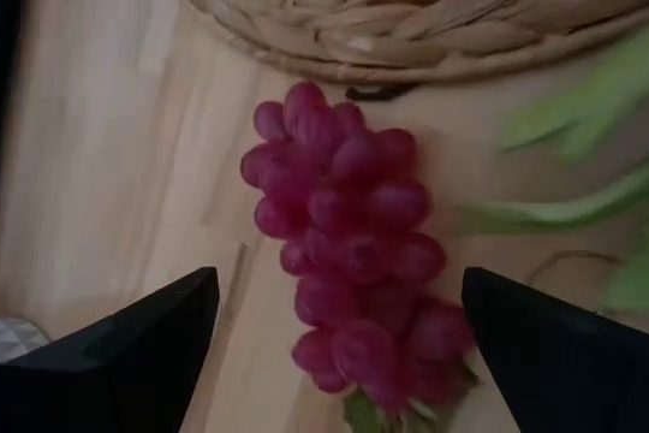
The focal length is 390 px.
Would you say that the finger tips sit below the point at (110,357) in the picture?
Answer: no
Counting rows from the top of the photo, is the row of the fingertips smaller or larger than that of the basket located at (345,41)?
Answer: larger
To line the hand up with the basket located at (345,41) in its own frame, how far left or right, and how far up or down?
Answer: 0.4 centimetres right, 7.1 centimetres up
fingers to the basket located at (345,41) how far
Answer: 11.1 centimetres
